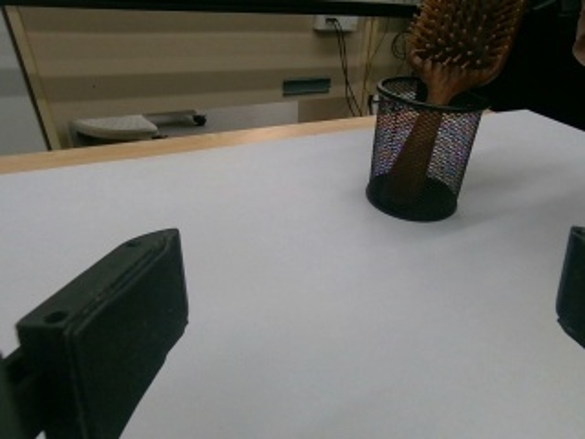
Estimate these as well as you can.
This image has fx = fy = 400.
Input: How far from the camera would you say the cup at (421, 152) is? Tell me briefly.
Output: The estimated depth of the cup at (421, 152) from the camera is 295 millimetres.
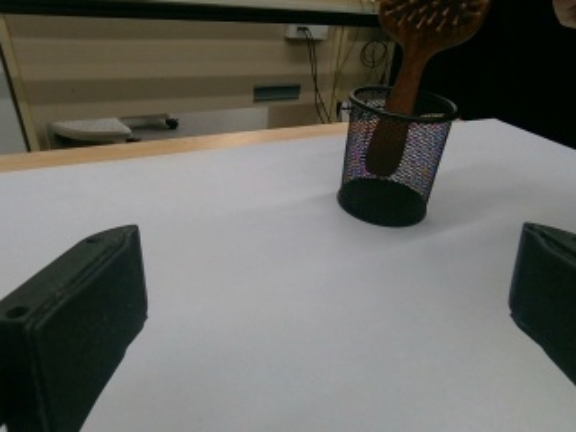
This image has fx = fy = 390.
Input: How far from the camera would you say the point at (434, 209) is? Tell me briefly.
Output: The estimated depth of the point at (434, 209) from the camera is 368 millimetres.
